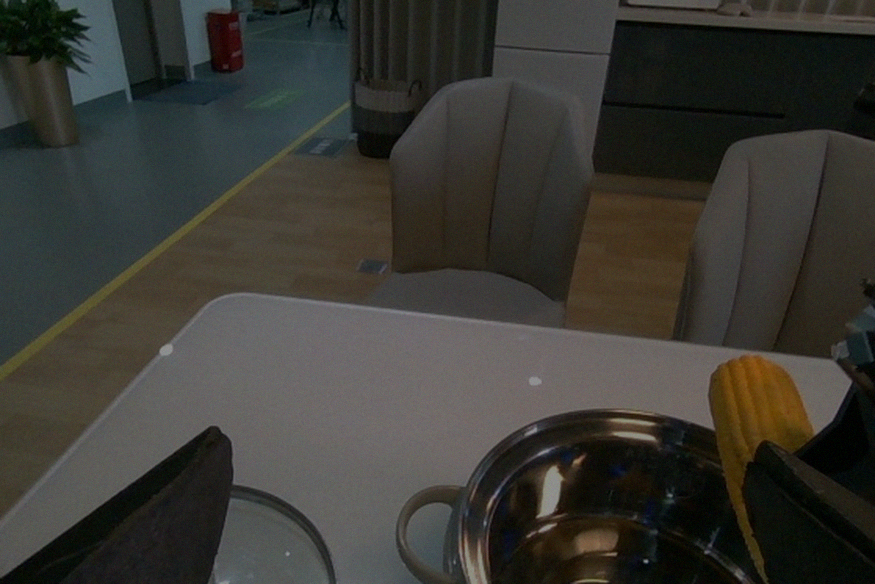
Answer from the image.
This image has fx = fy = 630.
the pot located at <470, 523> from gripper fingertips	284 mm
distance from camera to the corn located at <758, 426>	282 mm
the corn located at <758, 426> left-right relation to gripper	Right
